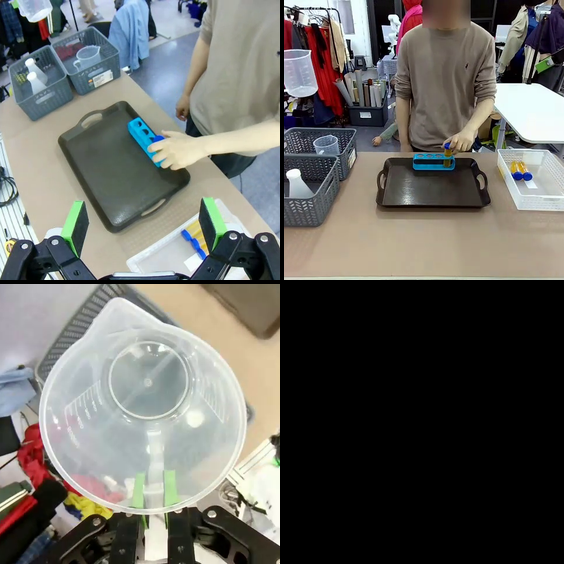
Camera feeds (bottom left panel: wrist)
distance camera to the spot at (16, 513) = 1011 mm
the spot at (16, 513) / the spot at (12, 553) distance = 247 mm
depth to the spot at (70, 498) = 1612 mm
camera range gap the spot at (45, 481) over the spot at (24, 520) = 450 mm
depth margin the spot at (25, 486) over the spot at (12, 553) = 249 mm
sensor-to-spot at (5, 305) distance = 1436 mm
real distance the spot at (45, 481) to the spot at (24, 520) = 472 mm
